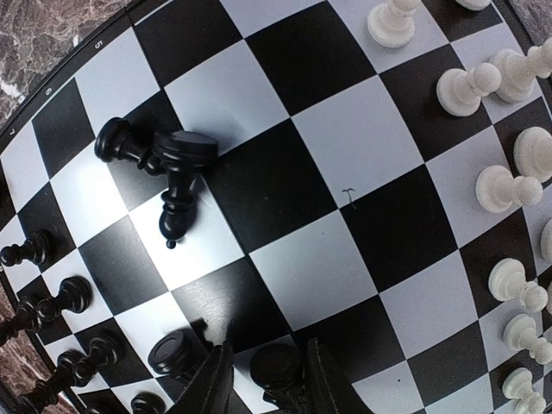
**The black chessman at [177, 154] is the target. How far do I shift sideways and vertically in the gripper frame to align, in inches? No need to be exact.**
To center the black chessman at [177, 154] on the tool axis, the gripper moves 1 inch left and 3 inches up.

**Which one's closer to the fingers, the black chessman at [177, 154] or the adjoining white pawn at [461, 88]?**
The black chessman.

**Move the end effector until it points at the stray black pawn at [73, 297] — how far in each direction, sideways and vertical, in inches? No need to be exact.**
3 inches left, then 0 inches up.

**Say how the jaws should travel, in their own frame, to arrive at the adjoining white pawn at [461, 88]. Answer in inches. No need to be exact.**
2 inches right, then 4 inches up, then 1 inch forward.

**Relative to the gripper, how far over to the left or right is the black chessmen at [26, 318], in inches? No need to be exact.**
4 inches left.

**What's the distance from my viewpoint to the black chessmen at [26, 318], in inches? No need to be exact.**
4 inches.

